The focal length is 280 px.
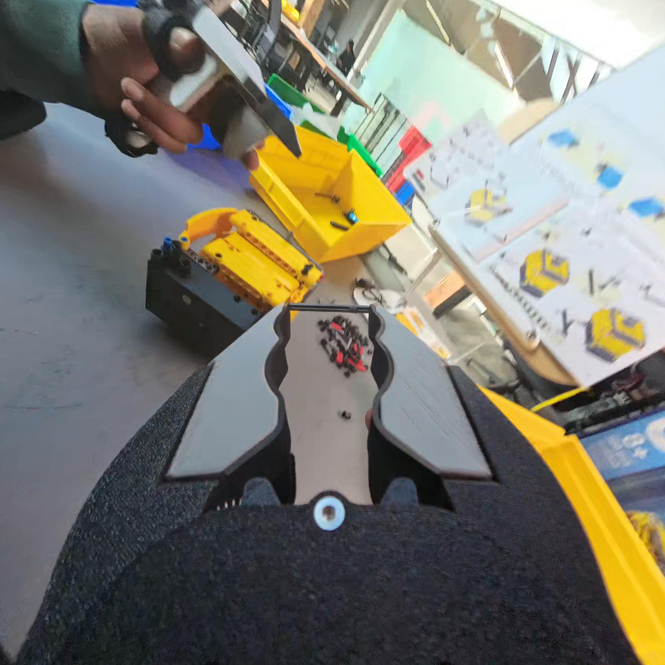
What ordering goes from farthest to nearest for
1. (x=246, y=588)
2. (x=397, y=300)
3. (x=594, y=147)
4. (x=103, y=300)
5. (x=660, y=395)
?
(x=660, y=395) → (x=397, y=300) → (x=594, y=147) → (x=103, y=300) → (x=246, y=588)

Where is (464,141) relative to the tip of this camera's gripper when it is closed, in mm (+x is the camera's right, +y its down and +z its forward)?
(188, -258, 245)

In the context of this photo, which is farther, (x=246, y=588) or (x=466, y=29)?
(x=466, y=29)

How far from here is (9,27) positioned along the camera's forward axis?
0.675 ft

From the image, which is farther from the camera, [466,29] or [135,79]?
[466,29]

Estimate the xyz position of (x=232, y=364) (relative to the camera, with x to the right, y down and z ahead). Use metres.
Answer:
(-0.033, 0.011, 0.093)

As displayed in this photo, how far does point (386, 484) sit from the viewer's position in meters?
0.253

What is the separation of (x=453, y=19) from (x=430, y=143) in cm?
157.5

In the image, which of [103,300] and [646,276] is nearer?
[103,300]

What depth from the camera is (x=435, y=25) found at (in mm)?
4283

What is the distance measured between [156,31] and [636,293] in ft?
1.638

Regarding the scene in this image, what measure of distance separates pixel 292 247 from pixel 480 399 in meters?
0.215

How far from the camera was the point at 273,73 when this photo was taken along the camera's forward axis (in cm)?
286.8

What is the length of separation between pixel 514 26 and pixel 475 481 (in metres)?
5.716

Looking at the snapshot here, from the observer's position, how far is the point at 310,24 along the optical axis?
428.7 centimetres

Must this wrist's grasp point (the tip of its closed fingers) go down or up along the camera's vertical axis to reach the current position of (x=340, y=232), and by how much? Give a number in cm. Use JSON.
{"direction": "up", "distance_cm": 19.8}

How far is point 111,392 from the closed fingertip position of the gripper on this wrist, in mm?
166

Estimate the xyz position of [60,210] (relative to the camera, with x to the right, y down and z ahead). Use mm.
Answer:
(-241, -108, 248)

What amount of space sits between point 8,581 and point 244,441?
16.2 centimetres

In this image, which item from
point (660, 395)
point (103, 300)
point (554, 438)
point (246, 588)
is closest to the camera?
point (246, 588)

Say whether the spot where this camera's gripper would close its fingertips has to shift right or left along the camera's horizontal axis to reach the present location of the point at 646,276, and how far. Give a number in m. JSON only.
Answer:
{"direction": "right", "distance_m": 0.349}

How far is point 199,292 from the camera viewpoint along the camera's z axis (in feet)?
0.650

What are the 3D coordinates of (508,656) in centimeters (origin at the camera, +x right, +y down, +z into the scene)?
(2.3, 4.3, 3.7)

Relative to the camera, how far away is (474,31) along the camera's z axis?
3877mm

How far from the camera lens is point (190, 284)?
19.8 cm

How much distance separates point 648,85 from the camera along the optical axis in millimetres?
350

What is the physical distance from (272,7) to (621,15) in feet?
10.946
